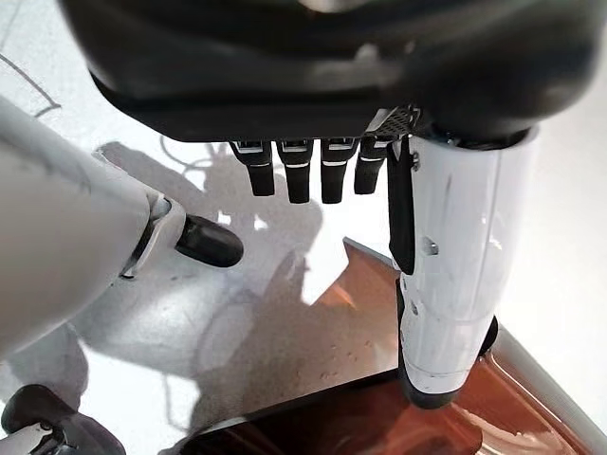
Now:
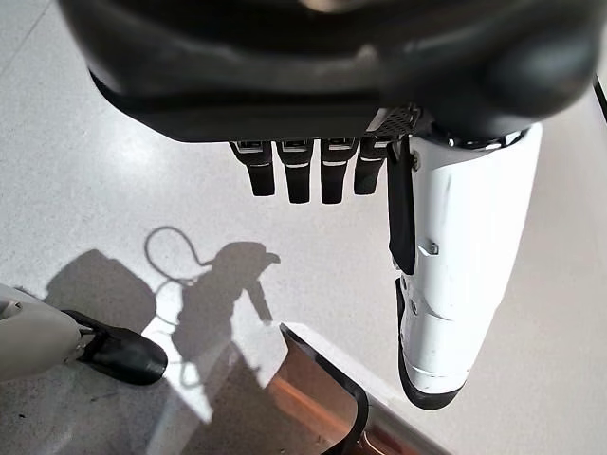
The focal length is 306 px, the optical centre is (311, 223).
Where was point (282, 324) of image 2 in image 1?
[345, 237]
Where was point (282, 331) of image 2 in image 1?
[344, 243]
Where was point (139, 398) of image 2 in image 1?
[213, 283]
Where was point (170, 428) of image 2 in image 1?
[239, 313]
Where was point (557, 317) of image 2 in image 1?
out of view
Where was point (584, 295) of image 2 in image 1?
out of view
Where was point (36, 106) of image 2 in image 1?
out of view
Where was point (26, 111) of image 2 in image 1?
out of view
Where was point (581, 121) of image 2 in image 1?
out of view
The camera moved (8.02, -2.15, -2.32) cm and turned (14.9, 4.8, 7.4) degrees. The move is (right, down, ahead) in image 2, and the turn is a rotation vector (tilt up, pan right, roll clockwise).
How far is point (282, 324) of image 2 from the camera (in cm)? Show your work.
Match in image 1: (345, 237)
Lens distortion: small
With the camera's turn undone = (345, 237) rotated by (-14.9, -4.8, -7.4) degrees = (327, 316)
Disparity in x = 327 - 282 = 45 px
Pixels from centre = 327 - 311 = 16 px
Depth = (focal length · move right - pixels from centre · move ahead) / disparity = (306 · 8.02 - 16 · (-2.32)) / 45 = (2454.12 - (-37.12)) / 45 = 2491.24 / 45 = 55.4 cm
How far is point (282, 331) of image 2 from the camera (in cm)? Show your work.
Match in image 1: (344, 243)
Lens distortion: small
With the camera's turn undone = (344, 243) rotated by (-14.9, -4.8, -7.4) degrees = (327, 323)
Disparity in x = 327 - 282 = 45 px
Pixels from centre = 327 - 311 = 16 px
Depth = (focal length · move right - pixels from centre · move ahead) / disparity = (306 · 8.02 - 16 · (-2.32)) / 45 = (2454.12 - (-37.12)) / 45 = 2491.24 / 45 = 55.4 cm
